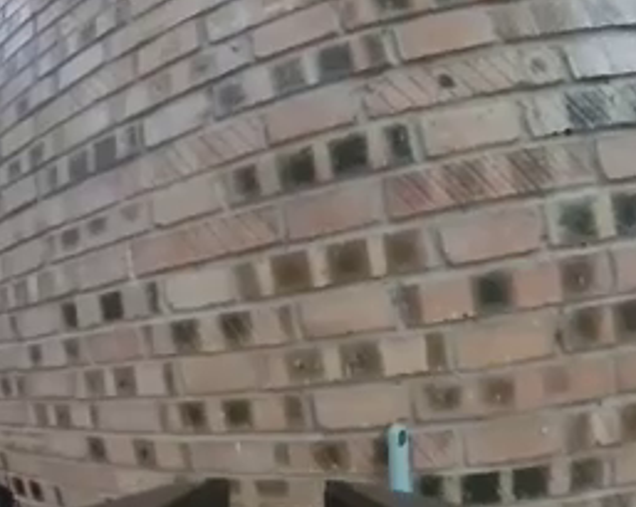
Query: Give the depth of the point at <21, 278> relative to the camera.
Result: 58.7 centimetres
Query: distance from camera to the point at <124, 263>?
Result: 52.3 centimetres
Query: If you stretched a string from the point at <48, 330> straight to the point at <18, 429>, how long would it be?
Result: 27.6 centimetres
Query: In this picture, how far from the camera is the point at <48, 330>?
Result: 56.5 centimetres
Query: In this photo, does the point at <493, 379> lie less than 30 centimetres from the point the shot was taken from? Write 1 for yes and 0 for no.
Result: 0
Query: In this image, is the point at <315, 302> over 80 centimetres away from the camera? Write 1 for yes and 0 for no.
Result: 0
